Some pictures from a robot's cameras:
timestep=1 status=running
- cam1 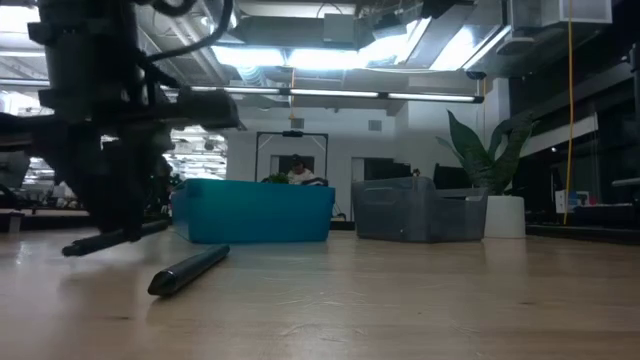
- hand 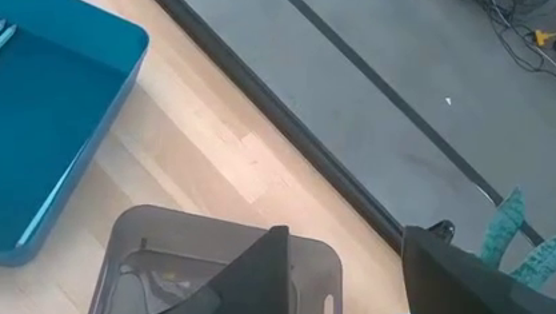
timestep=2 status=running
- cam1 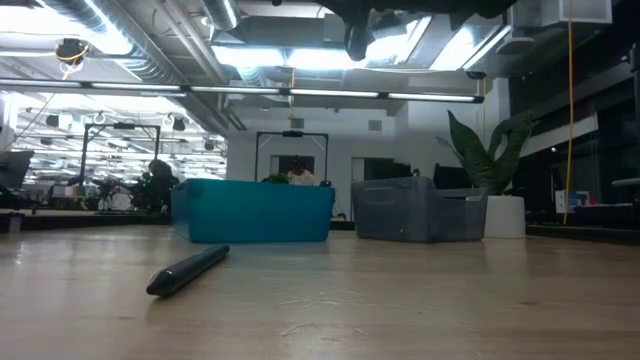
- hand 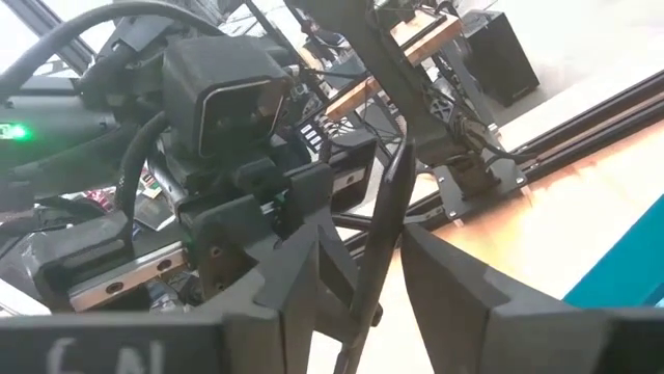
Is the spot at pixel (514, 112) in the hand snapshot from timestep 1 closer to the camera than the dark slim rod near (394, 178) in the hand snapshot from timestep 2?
No
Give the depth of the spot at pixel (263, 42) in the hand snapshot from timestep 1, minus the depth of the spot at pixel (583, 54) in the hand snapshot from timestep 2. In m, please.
-0.31
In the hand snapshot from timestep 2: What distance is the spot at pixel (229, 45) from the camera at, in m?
0.16
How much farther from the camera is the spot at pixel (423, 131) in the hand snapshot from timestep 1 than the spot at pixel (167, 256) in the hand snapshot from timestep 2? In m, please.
1.80
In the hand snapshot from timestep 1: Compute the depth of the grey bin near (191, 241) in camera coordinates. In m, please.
0.40
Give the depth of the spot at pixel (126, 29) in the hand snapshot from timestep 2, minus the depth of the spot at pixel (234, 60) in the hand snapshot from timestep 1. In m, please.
-0.36
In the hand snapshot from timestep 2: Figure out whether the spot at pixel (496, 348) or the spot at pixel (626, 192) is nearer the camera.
spot at pixel (496, 348)
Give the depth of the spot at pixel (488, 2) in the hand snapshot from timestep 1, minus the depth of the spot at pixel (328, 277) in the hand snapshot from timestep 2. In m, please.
2.55
